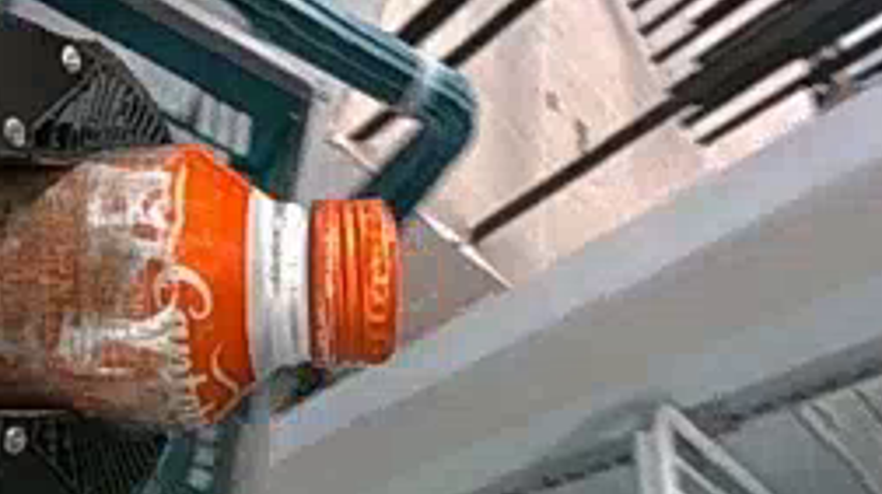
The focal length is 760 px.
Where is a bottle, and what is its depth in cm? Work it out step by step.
Position in the image: (103, 289)
Opposite edges: (84, 166), (84, 411)
Apparent size = 411 - 166 = 245 px
Actual size ≈ 4.8 cm
Distance = focal length × actual size / apparent size = 760 × 4.8 / 245 = 14.9 cm
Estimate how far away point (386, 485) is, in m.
0.43
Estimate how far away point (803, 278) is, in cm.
28.2
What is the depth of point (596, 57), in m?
2.74
